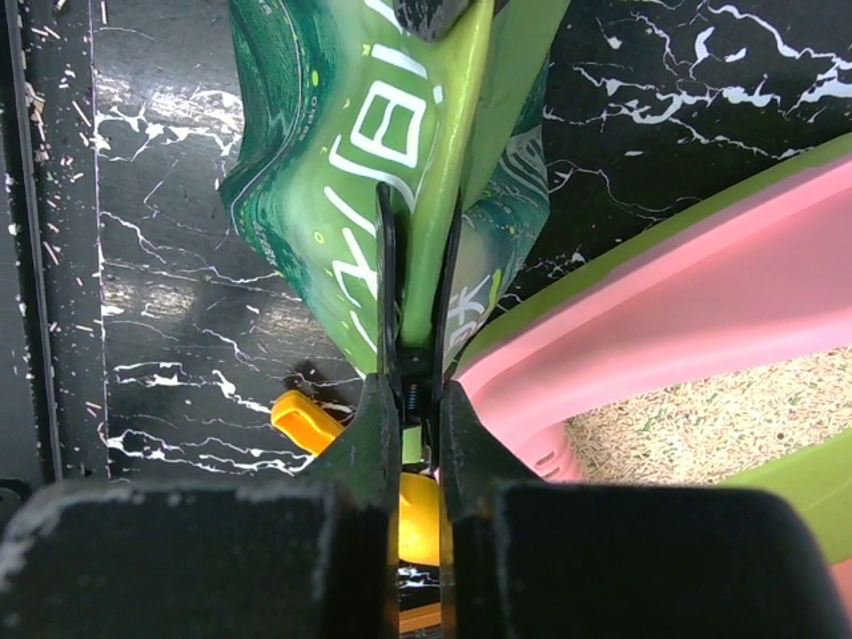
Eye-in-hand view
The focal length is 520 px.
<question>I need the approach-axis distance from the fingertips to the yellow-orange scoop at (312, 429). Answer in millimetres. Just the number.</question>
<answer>84</answer>
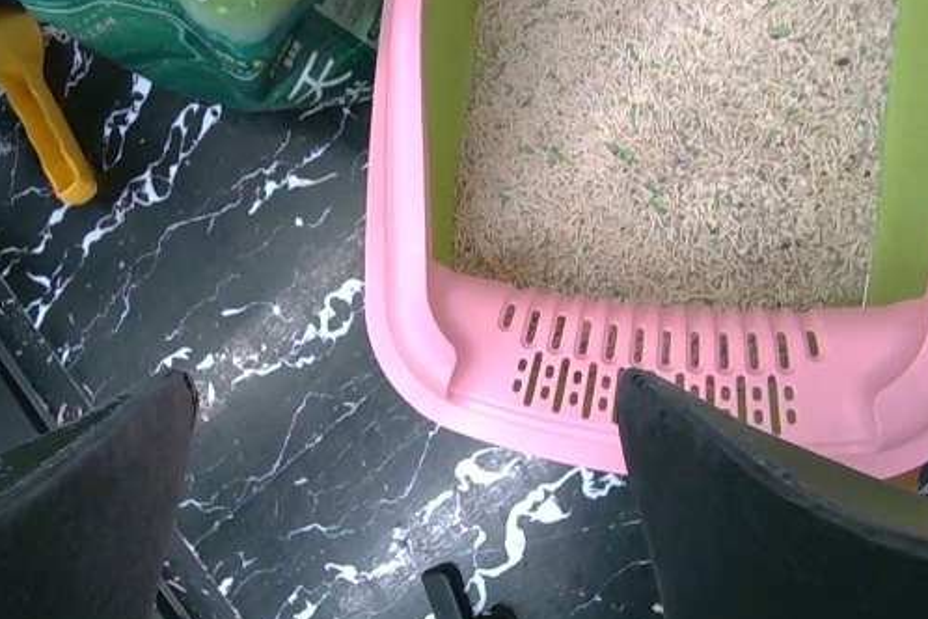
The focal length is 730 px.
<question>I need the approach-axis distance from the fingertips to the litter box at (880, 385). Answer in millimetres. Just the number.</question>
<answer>80</answer>
